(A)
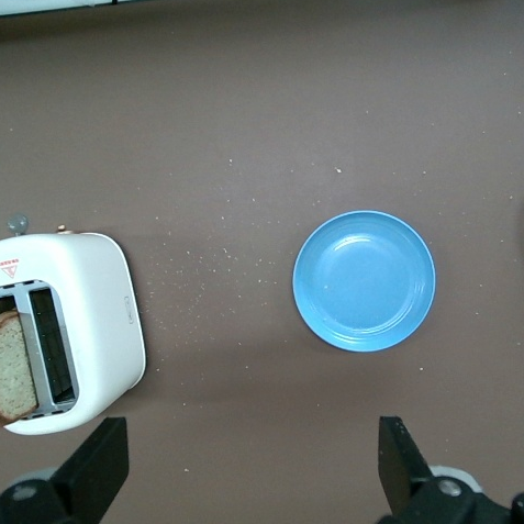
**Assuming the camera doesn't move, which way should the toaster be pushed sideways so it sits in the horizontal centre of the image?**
Right

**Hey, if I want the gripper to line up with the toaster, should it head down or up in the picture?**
Up

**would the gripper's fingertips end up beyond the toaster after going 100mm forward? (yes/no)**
No

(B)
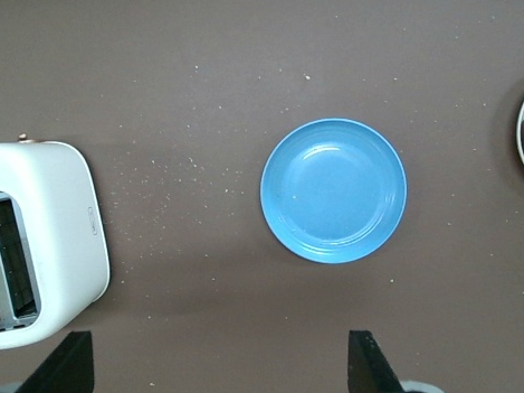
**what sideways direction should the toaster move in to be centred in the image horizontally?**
Right

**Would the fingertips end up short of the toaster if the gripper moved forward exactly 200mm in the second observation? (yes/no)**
Yes

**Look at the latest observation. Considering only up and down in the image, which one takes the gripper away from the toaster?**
Down

